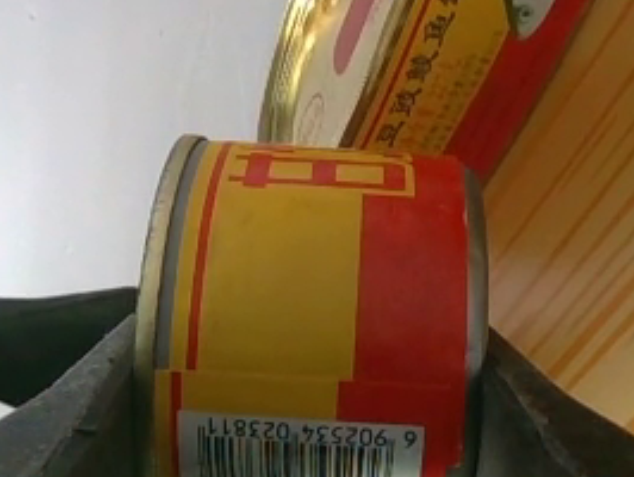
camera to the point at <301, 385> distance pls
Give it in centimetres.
11.5 centimetres
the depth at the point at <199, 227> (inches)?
4.7 inches
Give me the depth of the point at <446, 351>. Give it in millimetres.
116 millimetres
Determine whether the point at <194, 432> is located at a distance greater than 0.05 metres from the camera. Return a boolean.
true
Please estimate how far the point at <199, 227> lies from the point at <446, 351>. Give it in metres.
0.035 metres
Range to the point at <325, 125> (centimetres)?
24.3 centimetres
